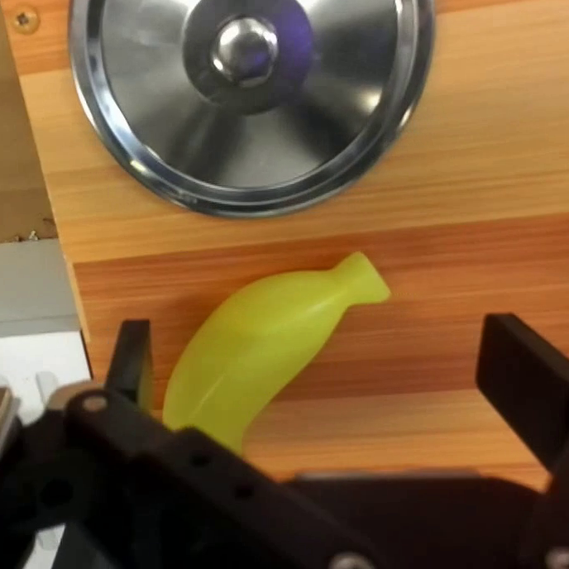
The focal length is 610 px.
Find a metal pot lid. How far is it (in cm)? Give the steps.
Pixel: (250, 74)
Edge pixels: (79, 95), (419, 95)
Span in the image = 419 − 79 = 340 px
Real span ≈ 9.6 cm
Distance = focal length × real span ÷ span in the image = 610 × 9.6 ÷ 340 = 17.2 cm
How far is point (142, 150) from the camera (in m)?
0.182
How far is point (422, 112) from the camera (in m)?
0.173
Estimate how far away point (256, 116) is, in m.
0.175
